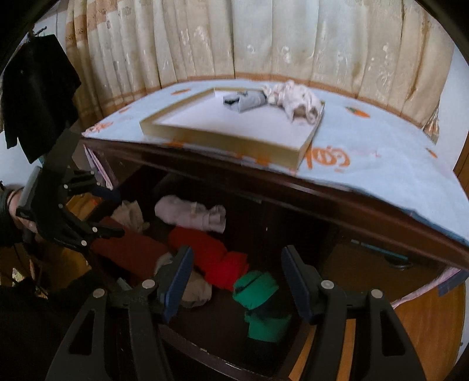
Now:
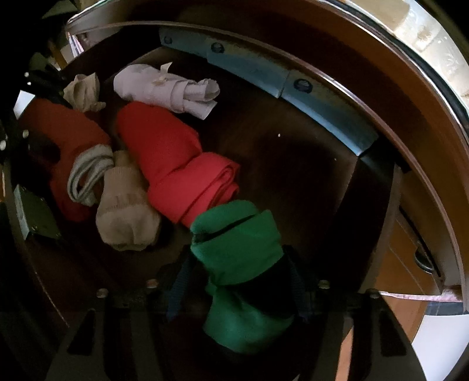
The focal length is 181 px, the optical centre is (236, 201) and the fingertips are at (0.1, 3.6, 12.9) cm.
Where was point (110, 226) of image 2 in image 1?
[186, 292]
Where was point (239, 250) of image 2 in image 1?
[255, 290]
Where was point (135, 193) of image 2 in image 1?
[196, 274]
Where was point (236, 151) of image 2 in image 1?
[244, 247]
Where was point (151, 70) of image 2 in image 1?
[179, 201]
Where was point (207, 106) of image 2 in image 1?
[222, 225]
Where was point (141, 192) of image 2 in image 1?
[199, 274]
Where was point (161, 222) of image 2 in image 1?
[212, 288]
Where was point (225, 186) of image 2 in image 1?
[244, 266]
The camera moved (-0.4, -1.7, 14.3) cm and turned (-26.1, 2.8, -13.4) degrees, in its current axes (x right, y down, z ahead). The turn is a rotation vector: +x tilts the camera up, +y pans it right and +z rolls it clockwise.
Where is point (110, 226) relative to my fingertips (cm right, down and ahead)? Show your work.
In image 1: (186, 292)
Lens distortion: too large to triangulate
Estimated depth ≈ 11.1 cm
Right of the camera ≈ -9.5 cm
Down from the camera ≈ 1.9 cm
From the fingertips = (right, down, depth) - fingertips = (-9.5, 1.9, 11.1) - (0.1, 3.6, 12.9) = (-9.6, -1.7, -1.8) cm
Would closing now pinch that exact spot? no
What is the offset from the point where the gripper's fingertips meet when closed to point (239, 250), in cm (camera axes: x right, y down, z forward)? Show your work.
In image 1: (255, 290)
Lens distortion: too large to triangulate
Estimated depth ≈ 9.9 cm
Right of the camera = (x - centre x) * depth / focal length = (239 - 236) * 9.9 / 181 = 0.2 cm
Down from the camera = (y - centre y) * depth / focal length = (250 - 201) * 9.9 / 181 = 2.7 cm
From the fingertips = (right, down, depth) - fingertips = (0.2, 2.7, 9.9) - (0.1, 3.6, 12.9) = (0.1, -0.9, -3.0) cm
Would closing now pinch that exact spot? maybe
